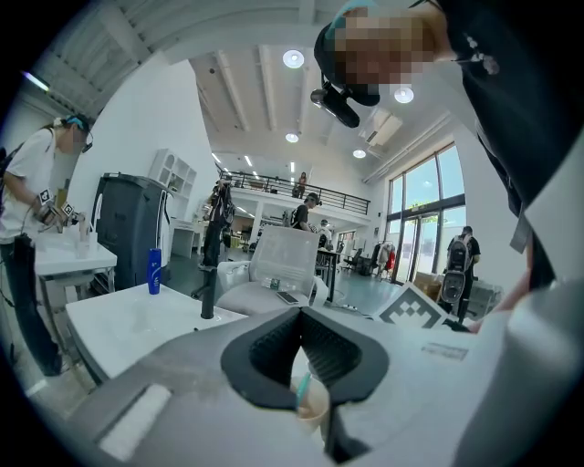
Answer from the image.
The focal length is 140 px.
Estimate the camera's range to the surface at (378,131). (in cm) That's 325.7cm.
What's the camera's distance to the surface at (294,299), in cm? Looks like 72.5cm.
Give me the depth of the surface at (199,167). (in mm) 2626mm or so.
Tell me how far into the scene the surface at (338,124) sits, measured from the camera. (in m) Depth: 4.170m.
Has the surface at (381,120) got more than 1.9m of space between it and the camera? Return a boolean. true
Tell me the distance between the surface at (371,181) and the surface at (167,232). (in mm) About 7038mm apart.
